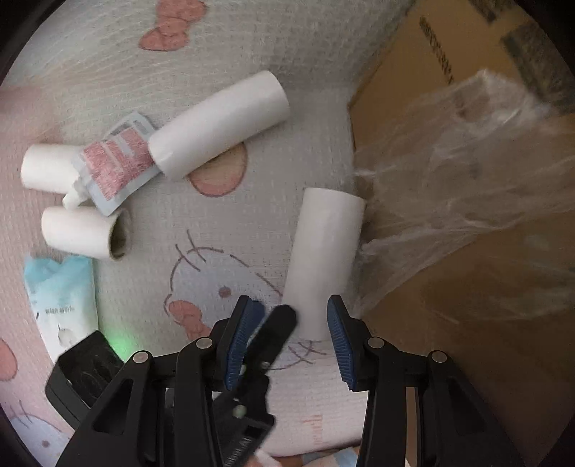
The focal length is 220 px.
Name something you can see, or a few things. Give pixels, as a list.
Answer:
- brown cardboard box (491, 335)
- pale blue packet (61, 298)
- pink-and-white sachet (115, 162)
- soft cartoon-print blanket (223, 43)
- clear plastic bag (467, 187)

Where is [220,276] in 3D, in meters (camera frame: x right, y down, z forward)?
(-0.054, 0.030, 0.170)

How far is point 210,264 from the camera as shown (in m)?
0.169

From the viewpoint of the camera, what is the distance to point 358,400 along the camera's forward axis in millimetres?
190

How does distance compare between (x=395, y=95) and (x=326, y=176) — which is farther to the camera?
(x=326, y=176)

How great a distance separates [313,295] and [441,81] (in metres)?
0.141

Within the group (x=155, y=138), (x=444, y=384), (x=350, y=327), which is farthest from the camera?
(x=155, y=138)

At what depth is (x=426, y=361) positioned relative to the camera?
0.062 meters

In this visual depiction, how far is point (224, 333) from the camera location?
82mm

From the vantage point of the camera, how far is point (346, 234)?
13.1 cm

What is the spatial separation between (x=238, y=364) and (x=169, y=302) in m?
0.129

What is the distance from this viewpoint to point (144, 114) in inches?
5.36

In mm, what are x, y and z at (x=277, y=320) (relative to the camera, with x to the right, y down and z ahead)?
(-6, 48, 127)

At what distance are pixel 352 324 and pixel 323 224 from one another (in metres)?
0.062

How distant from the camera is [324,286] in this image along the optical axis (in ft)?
0.436

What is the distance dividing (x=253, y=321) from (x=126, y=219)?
0.144 m

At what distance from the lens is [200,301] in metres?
0.172

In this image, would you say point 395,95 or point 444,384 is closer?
point 444,384
